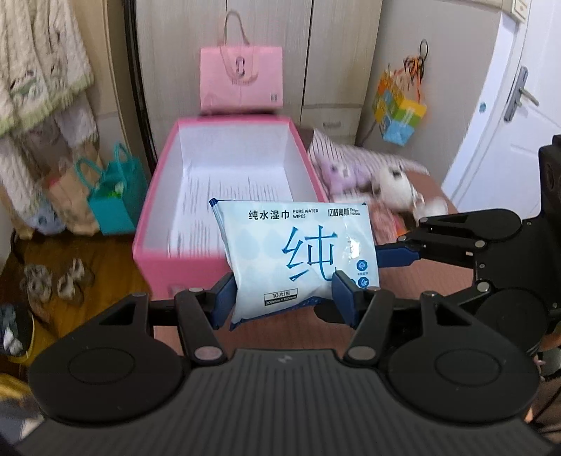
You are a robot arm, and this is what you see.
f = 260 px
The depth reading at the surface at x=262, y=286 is 0.125 m.
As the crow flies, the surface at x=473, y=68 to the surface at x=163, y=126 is 1.198 m.
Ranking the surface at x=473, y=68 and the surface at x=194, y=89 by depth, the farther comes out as the surface at x=194, y=89.
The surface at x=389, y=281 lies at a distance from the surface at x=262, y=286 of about 0.278 m.
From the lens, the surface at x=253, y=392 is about 0.046 m away.
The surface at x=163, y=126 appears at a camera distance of 1.006 m.
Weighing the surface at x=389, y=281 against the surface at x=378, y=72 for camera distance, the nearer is the surface at x=389, y=281.
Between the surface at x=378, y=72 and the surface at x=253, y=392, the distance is 1.331 m.
